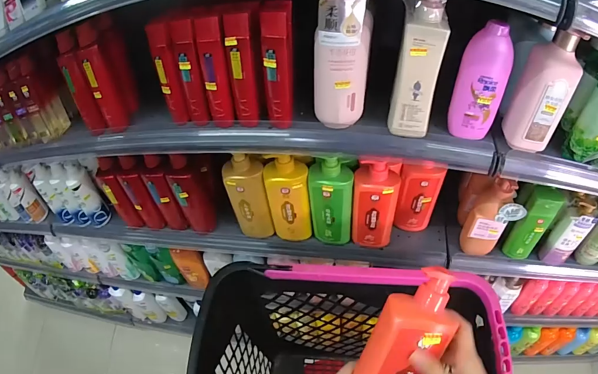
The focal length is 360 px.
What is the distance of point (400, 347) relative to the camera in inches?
13.33

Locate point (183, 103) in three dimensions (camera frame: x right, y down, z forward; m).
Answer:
(-0.204, -0.148, 0.591)

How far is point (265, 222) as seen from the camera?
0.806 m

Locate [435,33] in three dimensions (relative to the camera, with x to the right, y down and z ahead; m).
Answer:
(0.160, -0.207, 0.413)

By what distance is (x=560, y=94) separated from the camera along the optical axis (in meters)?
0.414

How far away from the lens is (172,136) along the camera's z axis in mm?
657

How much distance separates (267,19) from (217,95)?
0.154 m

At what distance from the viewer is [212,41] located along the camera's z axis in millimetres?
489

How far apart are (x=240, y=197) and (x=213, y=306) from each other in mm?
227

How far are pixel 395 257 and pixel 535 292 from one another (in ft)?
1.565

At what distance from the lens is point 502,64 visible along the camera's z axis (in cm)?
43.7

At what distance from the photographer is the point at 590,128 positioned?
439 millimetres

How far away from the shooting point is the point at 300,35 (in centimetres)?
52.9

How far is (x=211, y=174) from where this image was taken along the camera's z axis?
0.848 m

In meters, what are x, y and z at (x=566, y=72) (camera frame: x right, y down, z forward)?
(0.360, -0.190, 0.393)

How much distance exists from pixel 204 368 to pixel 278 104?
46.8 cm

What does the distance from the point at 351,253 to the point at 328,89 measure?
459 millimetres

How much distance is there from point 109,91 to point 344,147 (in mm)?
462
